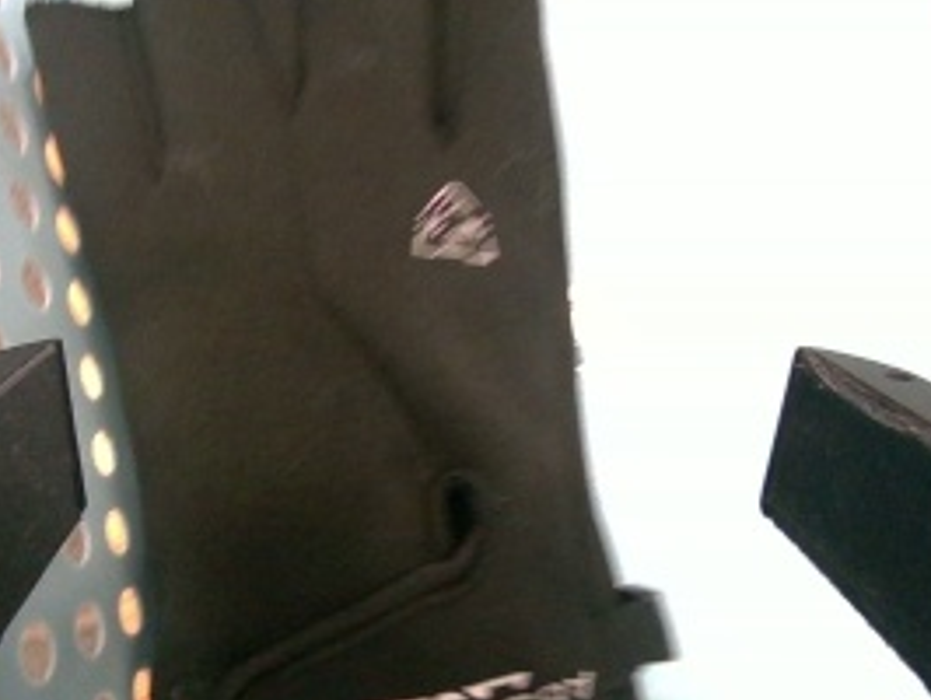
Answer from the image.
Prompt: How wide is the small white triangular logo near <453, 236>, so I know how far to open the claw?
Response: 1.3 centimetres

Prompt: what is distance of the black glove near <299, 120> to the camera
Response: 12.7 centimetres

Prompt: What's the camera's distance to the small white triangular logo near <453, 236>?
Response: 12.7 centimetres

